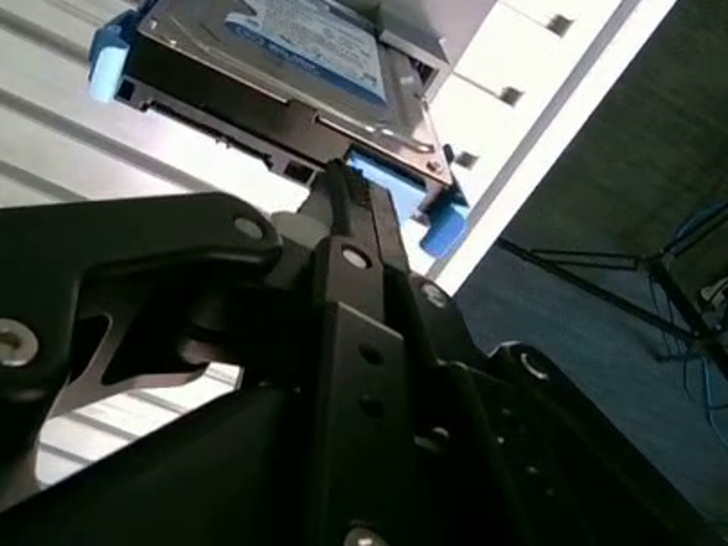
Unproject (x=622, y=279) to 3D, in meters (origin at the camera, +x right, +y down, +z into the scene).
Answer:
(0.486, 0.011, 1.393)

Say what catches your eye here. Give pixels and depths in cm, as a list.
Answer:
- disk [266,33]: 23.2 cm

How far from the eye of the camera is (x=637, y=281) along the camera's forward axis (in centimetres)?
139.8

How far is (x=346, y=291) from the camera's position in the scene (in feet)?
0.359

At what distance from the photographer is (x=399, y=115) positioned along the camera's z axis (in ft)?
0.769

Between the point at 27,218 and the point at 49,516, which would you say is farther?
the point at 27,218

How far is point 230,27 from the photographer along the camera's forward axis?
0.218m

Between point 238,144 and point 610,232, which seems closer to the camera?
point 238,144

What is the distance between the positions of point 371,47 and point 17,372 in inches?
9.53

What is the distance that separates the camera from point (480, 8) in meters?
0.329

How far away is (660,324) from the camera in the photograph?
112.5 centimetres

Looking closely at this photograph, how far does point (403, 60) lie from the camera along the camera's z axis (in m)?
0.294

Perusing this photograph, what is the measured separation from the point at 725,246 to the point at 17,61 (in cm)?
135.2

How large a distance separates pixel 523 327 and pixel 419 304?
4.680 feet

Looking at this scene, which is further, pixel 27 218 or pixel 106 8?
pixel 106 8

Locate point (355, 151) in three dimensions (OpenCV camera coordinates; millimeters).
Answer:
(-3, -35, 205)

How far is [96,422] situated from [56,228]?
1.379ft

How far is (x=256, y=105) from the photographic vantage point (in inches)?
7.76
